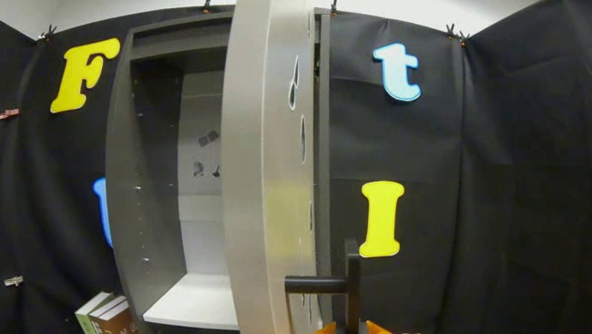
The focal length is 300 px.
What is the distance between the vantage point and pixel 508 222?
2.985 ft

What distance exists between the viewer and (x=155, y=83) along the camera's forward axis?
0.586 meters

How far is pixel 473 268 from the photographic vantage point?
3.539 feet

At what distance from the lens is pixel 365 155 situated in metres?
1.170

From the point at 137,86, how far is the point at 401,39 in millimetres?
1163

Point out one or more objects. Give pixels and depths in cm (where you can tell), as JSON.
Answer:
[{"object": "dark-framed cabinet", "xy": [141, 204], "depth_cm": 54.0}, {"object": "pale grey cabinet door", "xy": [264, 131]}, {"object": "pale shelf", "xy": [196, 303], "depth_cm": 52.9}]

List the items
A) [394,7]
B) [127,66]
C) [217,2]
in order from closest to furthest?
[127,66], [217,2], [394,7]

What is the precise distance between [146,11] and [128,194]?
0.941 metres

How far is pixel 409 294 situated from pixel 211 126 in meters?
1.132

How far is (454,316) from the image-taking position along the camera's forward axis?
1124mm

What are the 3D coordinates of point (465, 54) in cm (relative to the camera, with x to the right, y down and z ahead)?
(80.9, -68.1, 122.7)

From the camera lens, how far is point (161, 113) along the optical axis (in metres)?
0.637

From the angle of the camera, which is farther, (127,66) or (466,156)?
(466,156)

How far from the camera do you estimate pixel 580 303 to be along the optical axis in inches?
18.68

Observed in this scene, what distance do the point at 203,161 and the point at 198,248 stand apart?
258 mm

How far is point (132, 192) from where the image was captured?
507 millimetres

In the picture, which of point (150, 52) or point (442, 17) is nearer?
point (150, 52)

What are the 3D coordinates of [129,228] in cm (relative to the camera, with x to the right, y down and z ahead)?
(-31.4, 11.7, 48.3)
